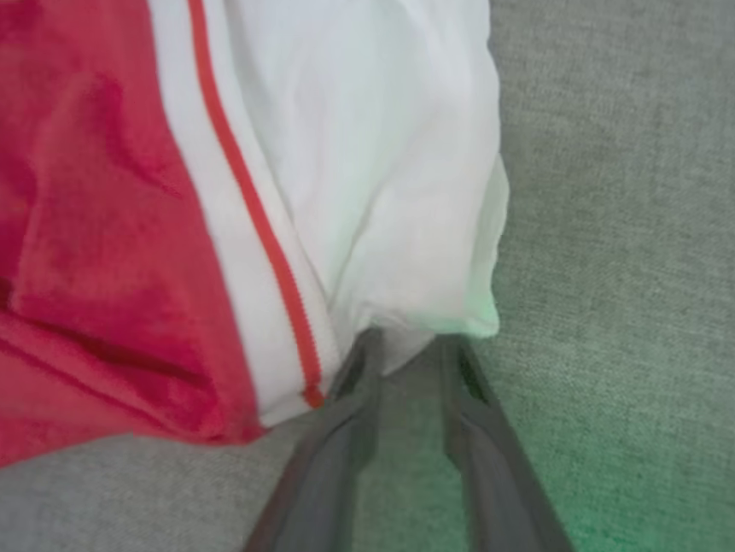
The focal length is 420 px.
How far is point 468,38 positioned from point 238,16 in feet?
0.188

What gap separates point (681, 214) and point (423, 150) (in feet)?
0.216

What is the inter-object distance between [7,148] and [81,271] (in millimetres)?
43

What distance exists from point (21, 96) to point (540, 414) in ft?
0.498

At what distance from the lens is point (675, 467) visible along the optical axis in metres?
0.084

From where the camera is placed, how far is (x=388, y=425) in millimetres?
92

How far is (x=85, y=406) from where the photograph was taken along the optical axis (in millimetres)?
97

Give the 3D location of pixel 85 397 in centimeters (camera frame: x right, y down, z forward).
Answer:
(-6.1, 2.7, 9.6)

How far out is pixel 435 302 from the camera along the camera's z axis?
3.48 inches

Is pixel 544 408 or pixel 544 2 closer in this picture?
pixel 544 408

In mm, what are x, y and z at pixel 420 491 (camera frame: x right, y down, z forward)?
(11, 46, 90)

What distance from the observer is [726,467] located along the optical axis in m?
0.083

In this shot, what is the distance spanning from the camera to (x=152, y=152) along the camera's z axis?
105mm

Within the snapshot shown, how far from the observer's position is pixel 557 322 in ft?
0.305

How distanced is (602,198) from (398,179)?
0.051 m

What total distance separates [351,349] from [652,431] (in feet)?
0.222

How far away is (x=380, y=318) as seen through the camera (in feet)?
0.302

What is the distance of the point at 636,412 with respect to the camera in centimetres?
8.7

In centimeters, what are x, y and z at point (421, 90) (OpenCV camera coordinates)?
(1.2, -4.3, 9.6)
